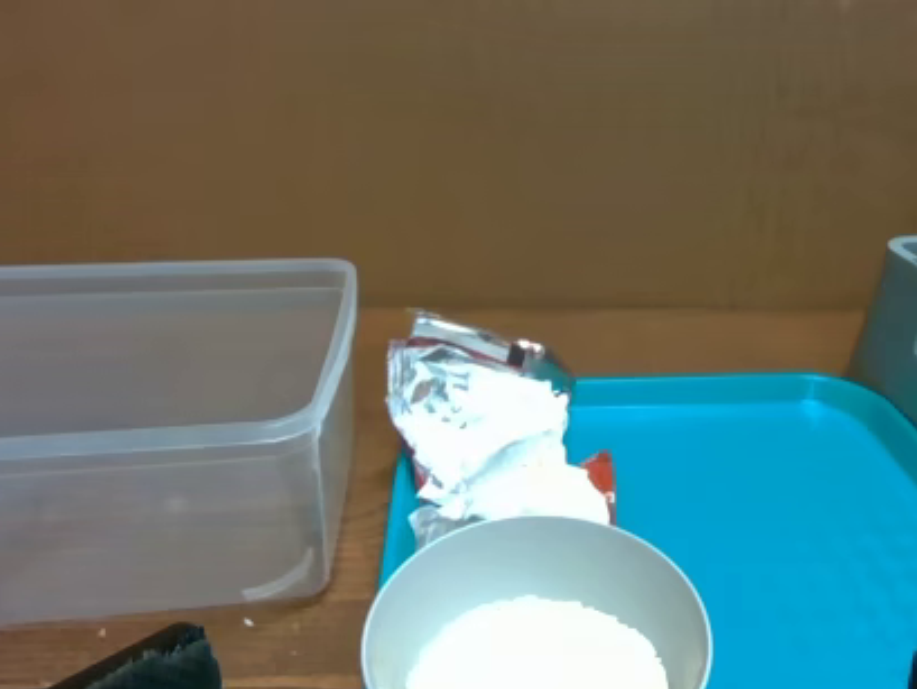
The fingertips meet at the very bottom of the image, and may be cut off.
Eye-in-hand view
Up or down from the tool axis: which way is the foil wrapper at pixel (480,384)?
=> Go down.
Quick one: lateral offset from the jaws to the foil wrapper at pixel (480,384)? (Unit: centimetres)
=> Probably 4.6 centimetres left.
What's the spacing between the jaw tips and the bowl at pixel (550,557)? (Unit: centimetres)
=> About 20.9 centimetres straight-line.
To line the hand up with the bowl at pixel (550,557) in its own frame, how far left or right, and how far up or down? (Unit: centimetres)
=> It's 0.6 centimetres left and 11.7 centimetres down in the gripper's frame.
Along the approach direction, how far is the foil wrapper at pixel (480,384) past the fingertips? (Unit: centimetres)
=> 28.4 centimetres ahead.
